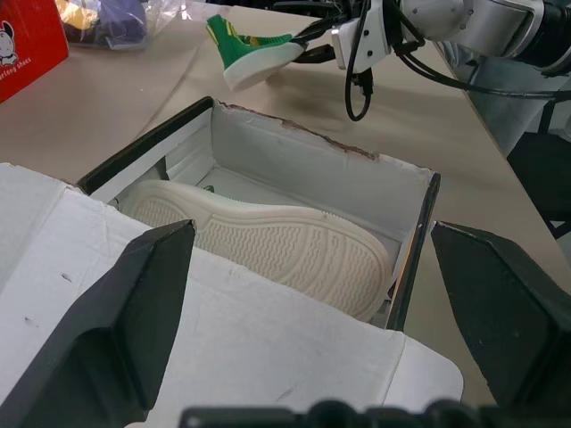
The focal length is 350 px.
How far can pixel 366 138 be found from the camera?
36.2 cm

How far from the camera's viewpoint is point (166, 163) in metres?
0.24

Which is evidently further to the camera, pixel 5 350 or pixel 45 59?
pixel 45 59

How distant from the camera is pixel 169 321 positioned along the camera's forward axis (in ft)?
0.27

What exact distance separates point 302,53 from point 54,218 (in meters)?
0.30

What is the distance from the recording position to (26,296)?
0.503ft

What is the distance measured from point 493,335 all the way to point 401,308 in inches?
3.37

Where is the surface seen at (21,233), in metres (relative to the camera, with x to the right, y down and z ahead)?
(-0.121, 0.008, 0.159)

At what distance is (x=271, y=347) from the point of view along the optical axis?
13.3cm

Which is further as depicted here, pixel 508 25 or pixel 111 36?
pixel 111 36

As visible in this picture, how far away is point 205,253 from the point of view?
0.15 m

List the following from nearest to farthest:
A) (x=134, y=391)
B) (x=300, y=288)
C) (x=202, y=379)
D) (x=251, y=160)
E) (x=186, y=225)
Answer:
(x=134, y=391)
(x=186, y=225)
(x=202, y=379)
(x=300, y=288)
(x=251, y=160)

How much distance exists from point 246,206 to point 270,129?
0.08 meters

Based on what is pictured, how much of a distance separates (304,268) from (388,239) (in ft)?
0.34

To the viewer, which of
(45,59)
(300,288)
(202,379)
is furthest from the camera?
(45,59)

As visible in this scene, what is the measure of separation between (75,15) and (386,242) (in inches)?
17.71

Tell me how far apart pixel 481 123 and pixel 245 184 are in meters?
0.31

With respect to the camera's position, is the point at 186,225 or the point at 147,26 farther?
the point at 147,26

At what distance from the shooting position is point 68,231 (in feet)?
0.52

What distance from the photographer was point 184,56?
0.44 m

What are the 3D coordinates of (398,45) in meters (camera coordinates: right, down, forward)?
(0.108, -0.163, 0.335)

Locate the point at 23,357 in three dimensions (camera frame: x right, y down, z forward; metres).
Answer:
(-0.110, 0.060, 0.146)

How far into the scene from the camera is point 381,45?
1.044 ft
